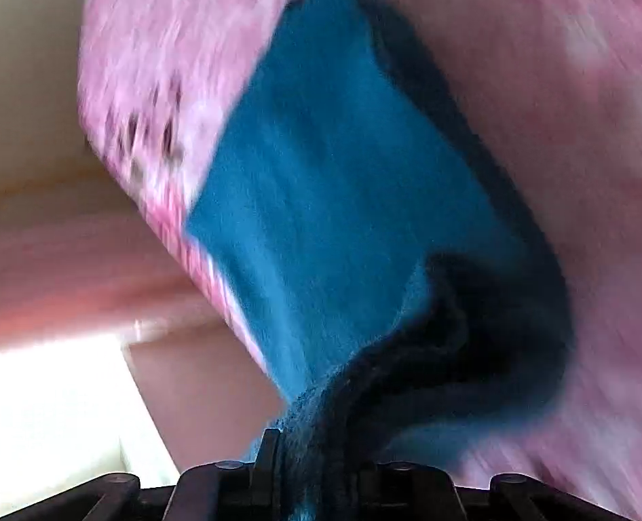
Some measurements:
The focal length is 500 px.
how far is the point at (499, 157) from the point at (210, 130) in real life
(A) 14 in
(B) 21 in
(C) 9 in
(A) 14 in
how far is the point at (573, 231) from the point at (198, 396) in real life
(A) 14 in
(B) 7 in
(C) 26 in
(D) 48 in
(D) 48 in
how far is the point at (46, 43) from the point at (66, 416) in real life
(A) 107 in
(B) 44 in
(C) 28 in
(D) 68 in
(B) 44 in
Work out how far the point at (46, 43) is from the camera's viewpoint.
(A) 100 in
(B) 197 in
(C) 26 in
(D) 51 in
(D) 51 in
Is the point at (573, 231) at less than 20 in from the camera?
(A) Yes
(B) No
(A) Yes
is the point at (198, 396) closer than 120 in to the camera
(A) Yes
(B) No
(A) Yes
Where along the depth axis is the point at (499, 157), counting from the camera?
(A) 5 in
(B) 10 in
(B) 10 in
